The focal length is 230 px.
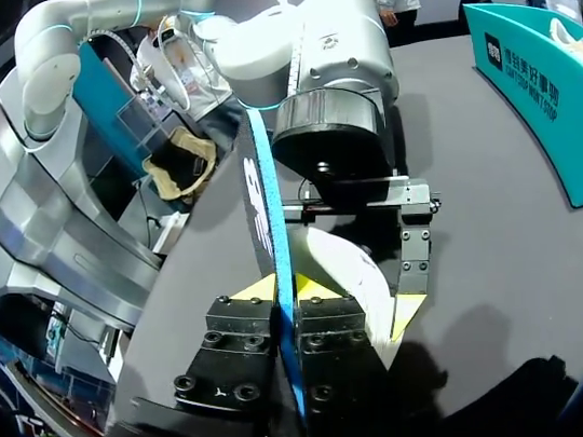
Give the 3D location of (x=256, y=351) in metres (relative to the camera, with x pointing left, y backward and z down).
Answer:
(0.012, -0.071, 0.048)

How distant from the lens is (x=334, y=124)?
0.337 ft

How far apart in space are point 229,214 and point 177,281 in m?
0.147

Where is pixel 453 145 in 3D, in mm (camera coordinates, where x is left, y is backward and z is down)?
(-213, -232, -88)

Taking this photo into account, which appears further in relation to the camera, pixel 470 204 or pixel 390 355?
pixel 470 204

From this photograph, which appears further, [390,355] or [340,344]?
[390,355]

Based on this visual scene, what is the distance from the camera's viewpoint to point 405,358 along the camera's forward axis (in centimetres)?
14.4

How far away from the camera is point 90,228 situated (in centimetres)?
46.8

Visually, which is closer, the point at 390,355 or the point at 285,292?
the point at 285,292

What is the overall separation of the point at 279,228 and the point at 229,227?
0.272 metres

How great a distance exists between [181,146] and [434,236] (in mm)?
2179

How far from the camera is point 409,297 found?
0.129 meters

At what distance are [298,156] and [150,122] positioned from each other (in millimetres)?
2280

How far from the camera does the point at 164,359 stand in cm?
24.7

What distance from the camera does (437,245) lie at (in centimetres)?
18.5

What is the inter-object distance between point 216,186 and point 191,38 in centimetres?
36.0

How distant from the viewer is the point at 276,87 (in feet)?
0.787

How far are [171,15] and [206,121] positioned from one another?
0.978 meters

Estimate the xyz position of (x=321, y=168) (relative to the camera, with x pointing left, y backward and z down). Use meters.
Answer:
(-0.017, -0.129, -0.028)

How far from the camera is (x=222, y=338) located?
75 mm

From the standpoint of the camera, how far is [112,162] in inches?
30.70

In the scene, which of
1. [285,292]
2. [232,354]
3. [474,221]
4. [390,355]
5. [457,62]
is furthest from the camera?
[457,62]

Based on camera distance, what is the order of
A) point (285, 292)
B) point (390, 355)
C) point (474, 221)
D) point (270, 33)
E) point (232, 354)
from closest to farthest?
point (232, 354), point (285, 292), point (390, 355), point (474, 221), point (270, 33)
